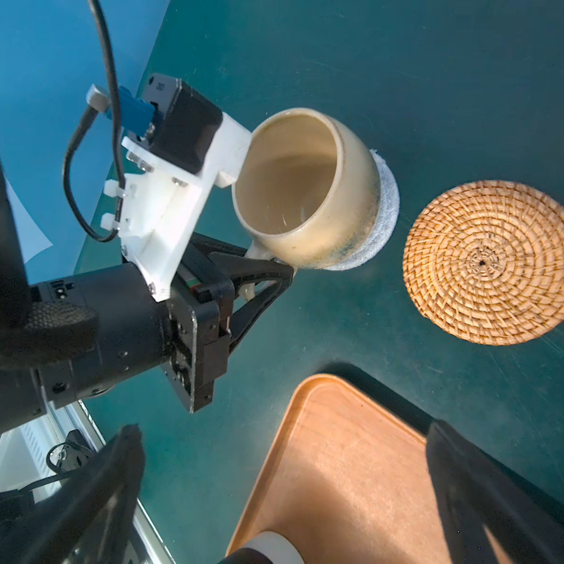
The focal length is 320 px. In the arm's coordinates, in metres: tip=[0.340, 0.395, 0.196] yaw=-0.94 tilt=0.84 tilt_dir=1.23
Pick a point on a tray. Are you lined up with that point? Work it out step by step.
Tray: at (342, 494)
Where the gripper would land if lowered vertically: (398, 370)
Error right in the picture: about -0.051 m
Error up in the picture: about -0.092 m
Picture right, in the arm's axes = (cos(yaw), sin(yaw)) = (cos(-0.94), sin(-0.94)) = (0.590, -0.808)
Picture up, in the arm's axes = (-sin(yaw), cos(yaw)) = (0.808, 0.590)
Move = error right * picture right + error up * picture up = -0.051 * (0.590, -0.808) + (-0.092) * (0.808, 0.590) = (-0.104, -0.013) m
Target = tip + move = (0.340, 0.395) + (-0.104, -0.013) = (0.236, 0.382) m
Length of the move = sqrt((-0.104)^2 + (-0.013)^2) = 0.105 m
Lined up (within 0.02 m)? 0.105 >= 0.02, so no
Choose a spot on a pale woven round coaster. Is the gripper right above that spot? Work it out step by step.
Pale woven round coaster: at (496, 257)
Where the gripper would land if lowered vertically: (398, 370)
Error right in the picture: about 0.071 m
Error up in the picture: about 0.075 m
Picture right, in the arm's axes = (cos(yaw), sin(yaw)) = (cos(-0.94), sin(-0.94)) = (0.590, -0.808)
Picture up, in the arm's axes = (-sin(yaw), cos(yaw)) = (0.808, 0.590)
Move = error right * picture right + error up * picture up = 0.071 * (0.590, -0.808) + 0.075 * (0.808, 0.590) = (0.102, -0.013) m
Target = tip + move = (0.340, 0.395) + (0.102, -0.013) = (0.442, 0.382) m
Length of the move = sqrt(0.102^2 + (-0.013)^2) = 0.103 m
Lined up (within 0.02 m)? 0.103 >= 0.02, so no
